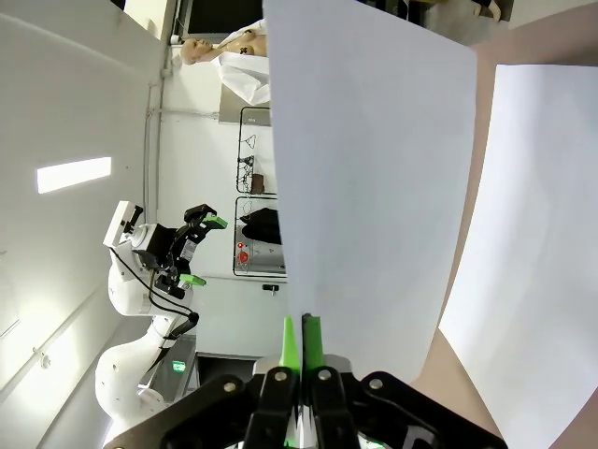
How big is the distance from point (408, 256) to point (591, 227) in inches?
5.26

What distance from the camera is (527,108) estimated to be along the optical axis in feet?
0.736

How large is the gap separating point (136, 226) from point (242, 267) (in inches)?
170.97

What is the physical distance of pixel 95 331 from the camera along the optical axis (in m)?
2.725

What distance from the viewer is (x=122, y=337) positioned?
3339 millimetres

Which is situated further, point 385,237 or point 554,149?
point 554,149

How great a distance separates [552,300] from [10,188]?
2.422m

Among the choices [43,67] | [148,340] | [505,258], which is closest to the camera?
[505,258]

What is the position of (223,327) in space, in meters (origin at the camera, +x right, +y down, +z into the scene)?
(-1.175, 1.410, 4.939)

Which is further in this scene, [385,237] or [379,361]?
[379,361]

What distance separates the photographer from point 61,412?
6.282 ft

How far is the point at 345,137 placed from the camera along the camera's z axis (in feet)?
0.428

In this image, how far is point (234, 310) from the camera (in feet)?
16.107

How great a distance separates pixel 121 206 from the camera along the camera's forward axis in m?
0.481

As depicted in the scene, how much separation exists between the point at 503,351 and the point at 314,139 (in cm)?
25.1

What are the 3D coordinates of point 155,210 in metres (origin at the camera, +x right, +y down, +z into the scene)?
(-1.974, -0.332, 4.298)

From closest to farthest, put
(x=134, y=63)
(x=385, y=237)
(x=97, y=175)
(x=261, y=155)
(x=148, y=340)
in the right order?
(x=385, y=237) → (x=148, y=340) → (x=97, y=175) → (x=134, y=63) → (x=261, y=155)

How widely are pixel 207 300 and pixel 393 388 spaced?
5.087 metres

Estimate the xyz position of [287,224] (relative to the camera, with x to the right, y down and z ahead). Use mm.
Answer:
(-5, -4, 126)

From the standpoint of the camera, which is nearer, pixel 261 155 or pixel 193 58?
pixel 193 58

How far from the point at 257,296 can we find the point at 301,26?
4.922 m

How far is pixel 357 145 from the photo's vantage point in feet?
0.442

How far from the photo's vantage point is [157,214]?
4.351 m
